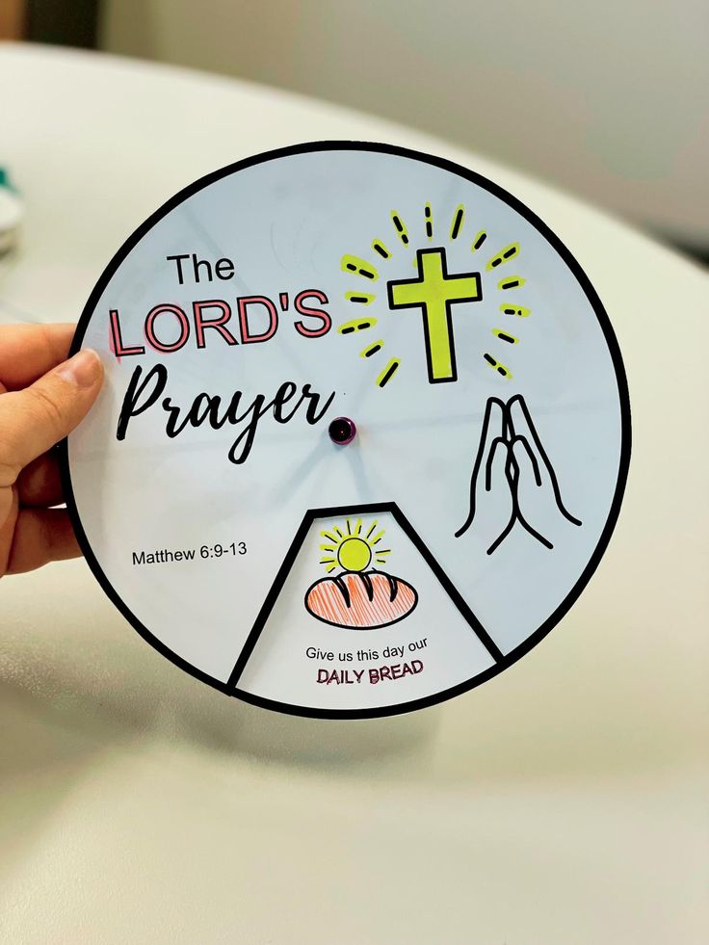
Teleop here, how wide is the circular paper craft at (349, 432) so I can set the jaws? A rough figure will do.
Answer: about 7 inches
